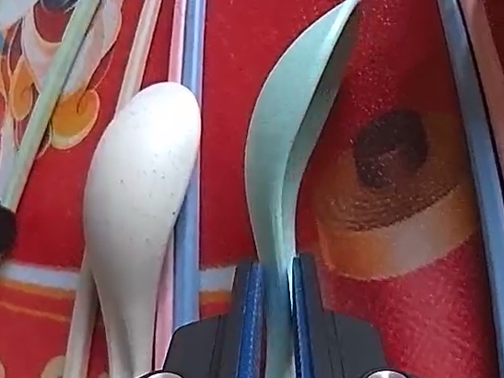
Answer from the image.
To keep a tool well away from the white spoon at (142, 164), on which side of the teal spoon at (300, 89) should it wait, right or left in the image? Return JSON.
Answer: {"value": "right"}
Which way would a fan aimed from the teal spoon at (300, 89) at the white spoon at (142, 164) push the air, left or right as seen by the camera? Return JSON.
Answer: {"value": "left"}
